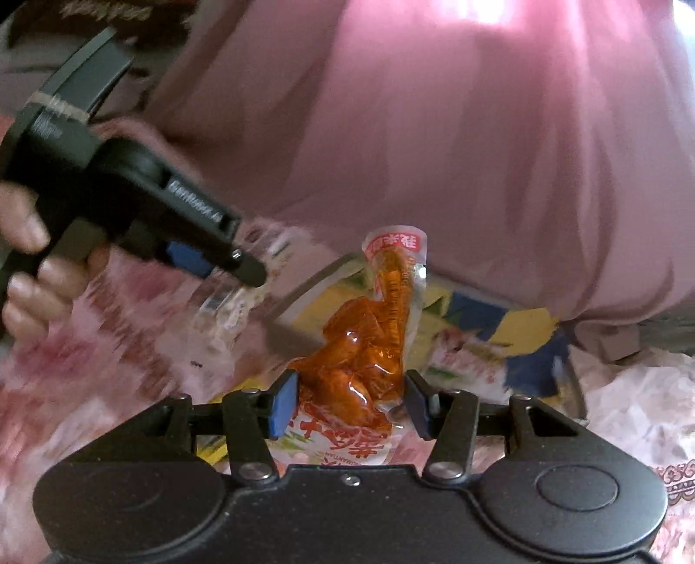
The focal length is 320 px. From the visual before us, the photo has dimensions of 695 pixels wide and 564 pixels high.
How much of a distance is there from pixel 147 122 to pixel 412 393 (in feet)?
3.683

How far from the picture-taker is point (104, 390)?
0.716 ft

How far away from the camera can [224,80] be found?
672 mm

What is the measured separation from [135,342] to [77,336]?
0.096m

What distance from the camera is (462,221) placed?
1.928 feet

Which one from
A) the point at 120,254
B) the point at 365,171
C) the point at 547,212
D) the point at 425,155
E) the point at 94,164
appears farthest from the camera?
the point at 365,171

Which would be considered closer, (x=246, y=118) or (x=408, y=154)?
(x=408, y=154)

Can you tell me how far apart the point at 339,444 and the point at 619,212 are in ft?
1.706

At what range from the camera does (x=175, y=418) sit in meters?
0.075

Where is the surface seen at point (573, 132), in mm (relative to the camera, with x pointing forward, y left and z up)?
(371, -349, 263)

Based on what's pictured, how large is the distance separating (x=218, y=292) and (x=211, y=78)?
2.622 ft

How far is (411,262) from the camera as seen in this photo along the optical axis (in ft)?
0.469

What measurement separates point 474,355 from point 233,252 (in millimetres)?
314

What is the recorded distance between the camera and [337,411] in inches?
4.87

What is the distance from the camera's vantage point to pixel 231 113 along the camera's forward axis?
740 mm

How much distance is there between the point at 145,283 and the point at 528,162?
0.653 metres

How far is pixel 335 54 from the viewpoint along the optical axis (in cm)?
56.2

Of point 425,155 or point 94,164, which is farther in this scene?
point 425,155

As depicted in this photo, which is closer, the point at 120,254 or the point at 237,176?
the point at 120,254

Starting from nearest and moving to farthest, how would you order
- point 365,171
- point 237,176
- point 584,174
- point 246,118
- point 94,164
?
point 94,164
point 584,174
point 365,171
point 246,118
point 237,176

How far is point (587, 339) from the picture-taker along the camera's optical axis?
0.445 m

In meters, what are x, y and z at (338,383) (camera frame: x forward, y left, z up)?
(0.123, 0.005, -0.032)

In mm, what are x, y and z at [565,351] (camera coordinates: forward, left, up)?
(362, -286, -69)
